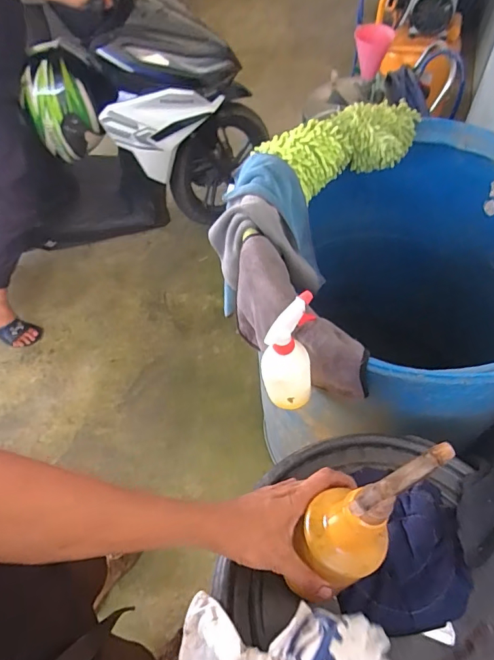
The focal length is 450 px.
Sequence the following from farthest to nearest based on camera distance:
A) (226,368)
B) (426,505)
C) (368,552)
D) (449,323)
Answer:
(226,368)
(449,323)
(426,505)
(368,552)

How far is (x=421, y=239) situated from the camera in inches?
43.62

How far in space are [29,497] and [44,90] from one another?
138.1 centimetres

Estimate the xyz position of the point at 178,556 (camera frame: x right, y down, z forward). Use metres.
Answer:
(-0.195, 0.646, 1.297)

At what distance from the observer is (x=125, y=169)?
1.724 m

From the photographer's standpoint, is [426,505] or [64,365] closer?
[426,505]

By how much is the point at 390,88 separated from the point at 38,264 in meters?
1.488

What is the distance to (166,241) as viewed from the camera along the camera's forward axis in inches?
76.97

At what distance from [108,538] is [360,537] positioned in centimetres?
23.8

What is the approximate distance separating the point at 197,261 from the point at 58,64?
818 mm

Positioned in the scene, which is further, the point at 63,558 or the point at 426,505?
the point at 426,505

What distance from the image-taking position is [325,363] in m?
0.652

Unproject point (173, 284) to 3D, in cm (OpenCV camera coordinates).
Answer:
(-29.7, -18.5, 184.8)

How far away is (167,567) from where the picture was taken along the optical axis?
128.8 centimetres

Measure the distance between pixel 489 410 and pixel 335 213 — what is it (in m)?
0.605

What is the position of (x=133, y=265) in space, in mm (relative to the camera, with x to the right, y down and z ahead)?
(-479, -272, 1922)

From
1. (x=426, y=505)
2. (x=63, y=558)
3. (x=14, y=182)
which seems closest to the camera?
(x=63, y=558)

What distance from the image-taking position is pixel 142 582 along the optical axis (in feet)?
4.146

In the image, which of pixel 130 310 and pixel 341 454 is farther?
pixel 130 310

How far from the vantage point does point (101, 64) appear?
1.352 metres

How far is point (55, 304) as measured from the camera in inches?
71.36

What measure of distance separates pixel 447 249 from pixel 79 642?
1.046 metres

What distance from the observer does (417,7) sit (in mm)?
2044
